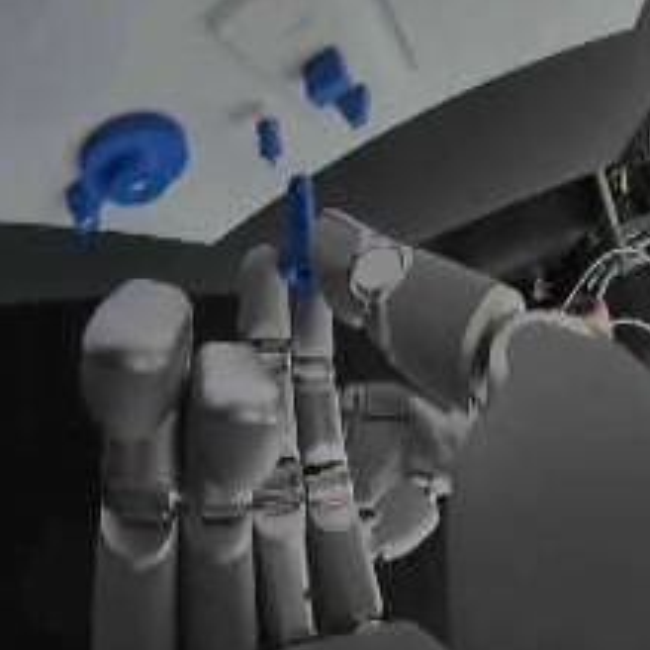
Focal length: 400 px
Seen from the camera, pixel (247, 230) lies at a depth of 41 centimeters.
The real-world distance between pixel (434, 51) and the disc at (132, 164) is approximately 18 centimeters.
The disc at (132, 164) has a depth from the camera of 20 centimeters.
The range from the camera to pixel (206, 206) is 32 centimeters.
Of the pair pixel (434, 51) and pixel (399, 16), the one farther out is pixel (434, 51).
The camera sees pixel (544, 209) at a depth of 126 centimeters.
